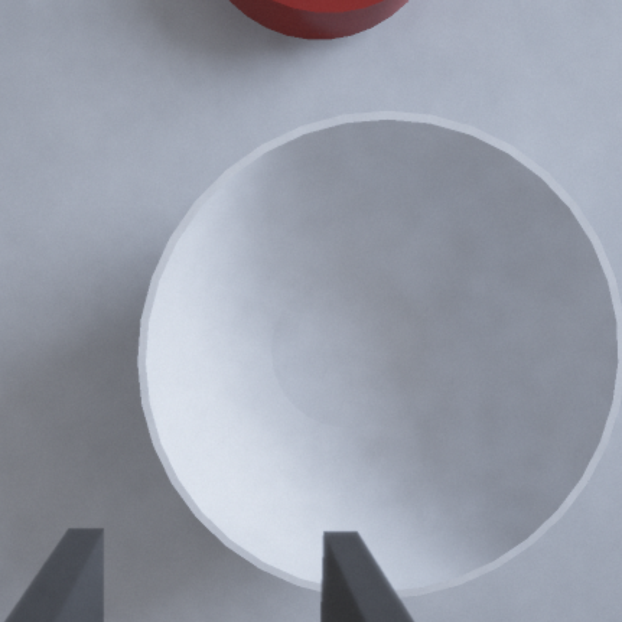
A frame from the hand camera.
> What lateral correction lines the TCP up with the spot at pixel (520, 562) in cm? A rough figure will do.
15 centimetres to the right
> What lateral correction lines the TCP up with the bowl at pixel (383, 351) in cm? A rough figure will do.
8 centimetres to the right
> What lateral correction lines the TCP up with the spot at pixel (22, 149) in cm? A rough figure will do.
9 centimetres to the left
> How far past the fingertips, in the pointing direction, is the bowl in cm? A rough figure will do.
17 centimetres
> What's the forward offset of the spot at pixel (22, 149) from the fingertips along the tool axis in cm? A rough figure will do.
17 centimetres
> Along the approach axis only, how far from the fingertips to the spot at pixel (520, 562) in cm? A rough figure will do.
17 centimetres
